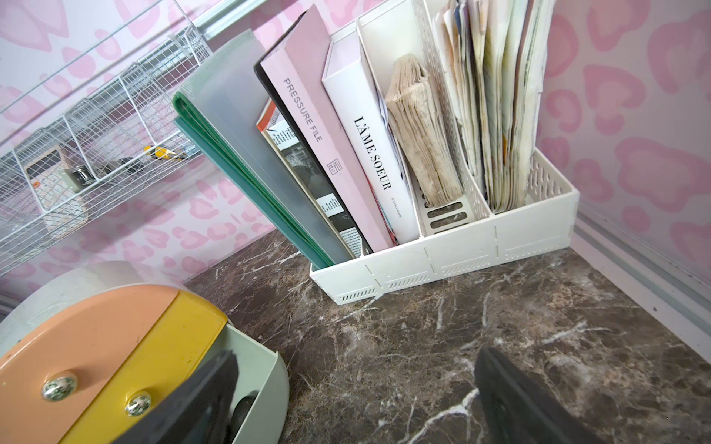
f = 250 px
Estimate the camera's range to point (573, 322). Use millimetres. -> Approximately 264 mm.
Depth estimate for point (527, 71), please. Use millimetres. -> Its depth is about 242 mm.
What's the distance to point (63, 303) from the camera position in millimetres? -> 259 mm, roughly.
What distance separates point (318, 271) from the camera in millimetres? -> That's 348 mm.
